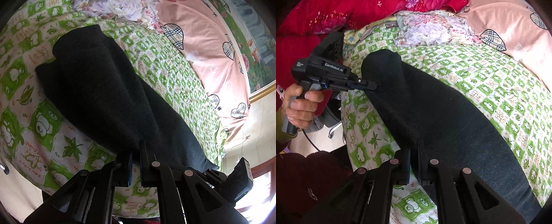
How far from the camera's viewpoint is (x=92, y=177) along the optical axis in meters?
0.062

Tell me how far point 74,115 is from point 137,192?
0.140m

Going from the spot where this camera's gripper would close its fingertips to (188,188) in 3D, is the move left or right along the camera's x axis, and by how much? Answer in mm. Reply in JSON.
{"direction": "right", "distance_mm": 34}

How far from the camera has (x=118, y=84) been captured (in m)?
0.109

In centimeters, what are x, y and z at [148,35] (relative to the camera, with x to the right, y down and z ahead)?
(5.4, -33.1, 34.1)

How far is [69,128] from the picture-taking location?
102 millimetres

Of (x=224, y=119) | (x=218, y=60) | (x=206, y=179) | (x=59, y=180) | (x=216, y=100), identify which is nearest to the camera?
(x=59, y=180)

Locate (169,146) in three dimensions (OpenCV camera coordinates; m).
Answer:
(0.065, 0.060, 0.191)

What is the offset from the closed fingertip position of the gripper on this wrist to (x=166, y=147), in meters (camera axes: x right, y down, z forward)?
(0.058, 0.024, 0.054)

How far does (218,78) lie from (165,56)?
0.445 m

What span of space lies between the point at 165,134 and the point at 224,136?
1.020 metres

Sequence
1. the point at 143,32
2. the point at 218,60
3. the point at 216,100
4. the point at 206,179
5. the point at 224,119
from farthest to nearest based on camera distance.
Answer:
1. the point at 224,119
2. the point at 216,100
3. the point at 218,60
4. the point at 143,32
5. the point at 206,179

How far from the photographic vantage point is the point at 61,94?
0.286ft

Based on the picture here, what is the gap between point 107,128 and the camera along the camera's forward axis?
101 mm

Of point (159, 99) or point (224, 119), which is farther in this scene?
point (224, 119)

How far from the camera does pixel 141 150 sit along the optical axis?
96 mm

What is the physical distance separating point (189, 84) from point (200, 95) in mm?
141

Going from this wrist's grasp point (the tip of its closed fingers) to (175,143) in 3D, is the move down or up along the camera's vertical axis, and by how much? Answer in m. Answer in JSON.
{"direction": "down", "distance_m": 0.022}

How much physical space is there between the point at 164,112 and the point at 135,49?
197 mm

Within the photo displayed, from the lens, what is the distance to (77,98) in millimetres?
86

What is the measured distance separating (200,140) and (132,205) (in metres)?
0.420

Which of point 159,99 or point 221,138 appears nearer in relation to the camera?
point 159,99

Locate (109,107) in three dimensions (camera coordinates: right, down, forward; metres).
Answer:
(-0.025, -0.008, 0.101)

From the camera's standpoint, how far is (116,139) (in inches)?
4.19

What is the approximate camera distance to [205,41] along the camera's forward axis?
393 mm

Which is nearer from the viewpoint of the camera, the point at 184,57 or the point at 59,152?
the point at 59,152

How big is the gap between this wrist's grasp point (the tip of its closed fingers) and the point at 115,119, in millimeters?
44
